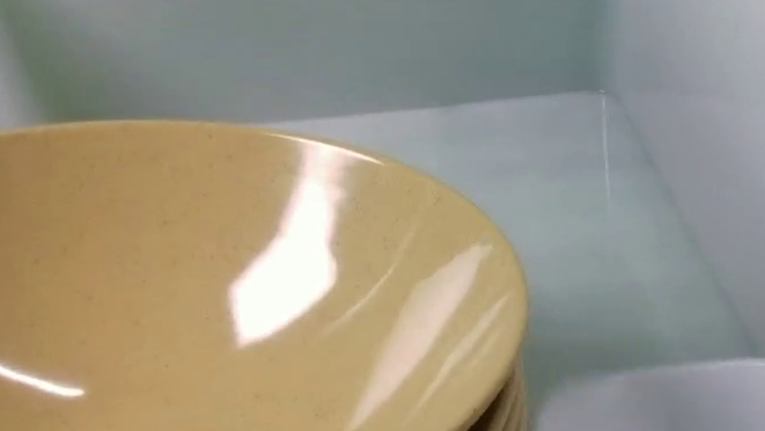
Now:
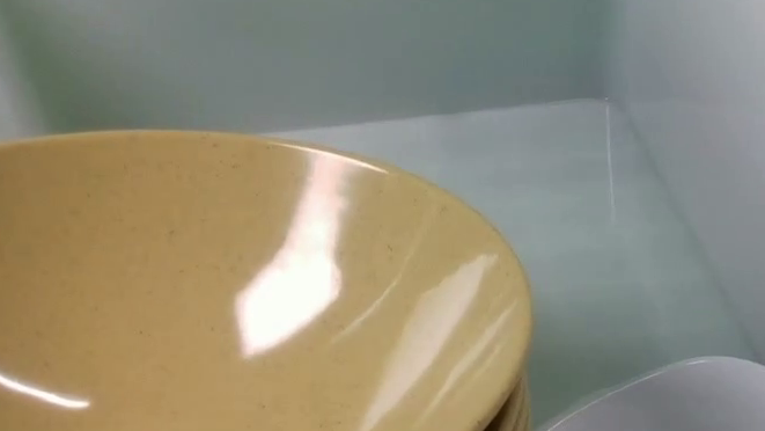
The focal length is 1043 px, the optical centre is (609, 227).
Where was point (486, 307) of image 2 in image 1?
[481, 296]
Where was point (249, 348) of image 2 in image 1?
[243, 337]
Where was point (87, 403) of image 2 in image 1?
[81, 391]
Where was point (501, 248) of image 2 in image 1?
[496, 238]
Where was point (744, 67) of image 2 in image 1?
[740, 60]
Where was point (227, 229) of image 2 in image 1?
[222, 219]
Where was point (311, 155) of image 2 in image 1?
[306, 146]
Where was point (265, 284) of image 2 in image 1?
[259, 274]
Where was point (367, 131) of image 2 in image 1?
[362, 122]
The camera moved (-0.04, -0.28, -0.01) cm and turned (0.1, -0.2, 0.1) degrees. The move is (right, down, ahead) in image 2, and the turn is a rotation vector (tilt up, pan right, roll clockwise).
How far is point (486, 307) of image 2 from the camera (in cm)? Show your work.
Same point in image 1: (481, 296)
Lens distortion: small
Without the rotation = (481, 296) rotated by (-0.1, 0.2, -0.1) degrees = (485, 298)
Disparity in y = 298 - 307 = -9 px, too small to triangulate
Estimated depth ≈ 31.2 cm
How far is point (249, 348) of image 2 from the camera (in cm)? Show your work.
Same point in image 1: (243, 337)
Lens distortion: small
Without the rotation = (243, 337) rotated by (-0.1, 0.2, -0.1) degrees = (247, 339)
Disparity in y = 339 - 348 = -9 px, too small to triangulate
Estimated depth ≈ 35.5 cm
